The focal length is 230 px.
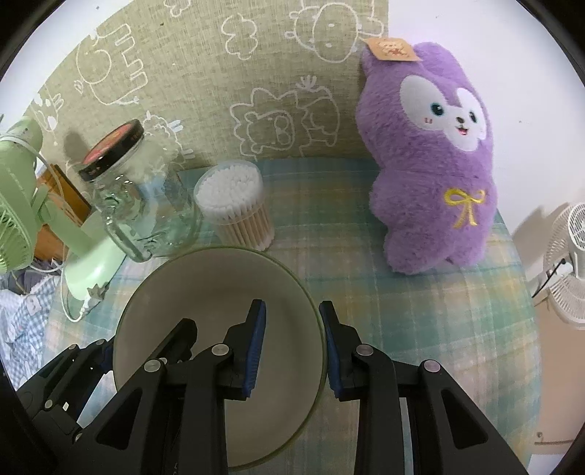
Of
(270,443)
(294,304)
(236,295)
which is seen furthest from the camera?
(236,295)

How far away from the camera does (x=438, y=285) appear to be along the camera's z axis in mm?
171

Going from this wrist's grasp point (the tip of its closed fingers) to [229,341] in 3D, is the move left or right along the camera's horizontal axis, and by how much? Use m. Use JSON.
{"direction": "left", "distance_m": 0.025}

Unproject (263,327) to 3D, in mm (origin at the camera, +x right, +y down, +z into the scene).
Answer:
(-13, 36, 101)

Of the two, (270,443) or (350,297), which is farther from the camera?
(350,297)

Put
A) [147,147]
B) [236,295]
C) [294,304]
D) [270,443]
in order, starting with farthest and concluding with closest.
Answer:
[147,147] > [236,295] > [294,304] > [270,443]

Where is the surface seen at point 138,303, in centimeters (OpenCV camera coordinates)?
(-9.5, 3.3, 11.5)

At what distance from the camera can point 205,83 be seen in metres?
0.180

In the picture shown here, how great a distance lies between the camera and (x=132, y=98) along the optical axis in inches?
6.96

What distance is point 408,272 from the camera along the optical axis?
17.6 centimetres

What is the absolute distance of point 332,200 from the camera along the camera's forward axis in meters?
0.236

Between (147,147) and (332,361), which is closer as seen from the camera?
(332,361)

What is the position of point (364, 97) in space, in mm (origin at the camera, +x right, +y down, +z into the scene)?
(59, -124, 144)

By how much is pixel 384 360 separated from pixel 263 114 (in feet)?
0.824

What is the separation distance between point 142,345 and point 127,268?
165mm

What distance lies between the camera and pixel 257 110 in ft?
0.701

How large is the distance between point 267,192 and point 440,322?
0.224 metres

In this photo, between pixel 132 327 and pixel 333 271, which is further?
pixel 333 271

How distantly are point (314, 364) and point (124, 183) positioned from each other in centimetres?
18.2

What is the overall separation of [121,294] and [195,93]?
0.246m

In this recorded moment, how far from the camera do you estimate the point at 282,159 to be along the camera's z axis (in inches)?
10.62

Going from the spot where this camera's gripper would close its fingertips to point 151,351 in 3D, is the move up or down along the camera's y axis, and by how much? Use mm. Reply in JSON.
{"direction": "down", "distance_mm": 27}

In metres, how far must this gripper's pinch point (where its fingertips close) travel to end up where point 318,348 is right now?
0.041

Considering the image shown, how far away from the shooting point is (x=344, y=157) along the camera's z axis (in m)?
0.264

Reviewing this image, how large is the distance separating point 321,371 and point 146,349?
0.348 ft

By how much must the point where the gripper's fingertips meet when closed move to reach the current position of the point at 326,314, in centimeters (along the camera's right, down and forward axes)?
(1.6, -0.6, -2.7)

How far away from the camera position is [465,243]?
0.145 metres
